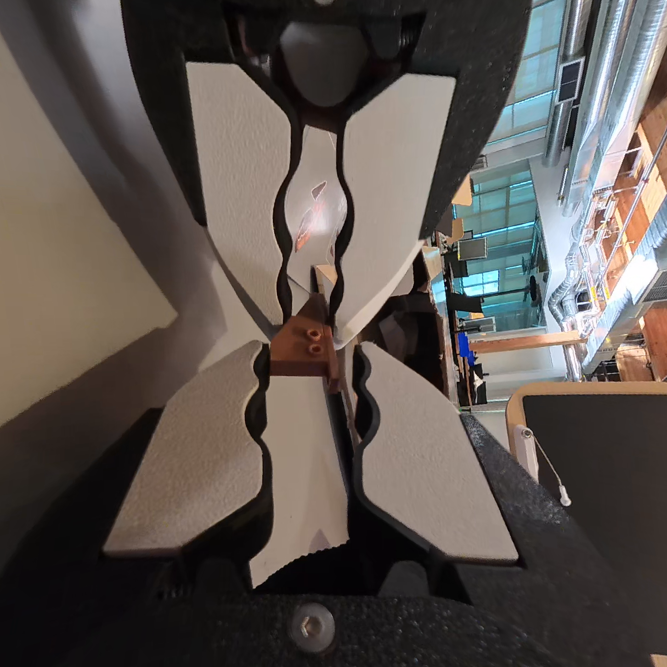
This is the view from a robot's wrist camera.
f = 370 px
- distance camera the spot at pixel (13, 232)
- 9.8 centimeters
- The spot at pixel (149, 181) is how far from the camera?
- 14.9 centimeters
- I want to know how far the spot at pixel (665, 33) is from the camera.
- 422.7 centimeters
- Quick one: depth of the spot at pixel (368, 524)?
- 6.9 centimeters
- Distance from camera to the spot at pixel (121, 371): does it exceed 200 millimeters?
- no
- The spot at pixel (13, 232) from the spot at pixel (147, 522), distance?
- 8.9 centimeters
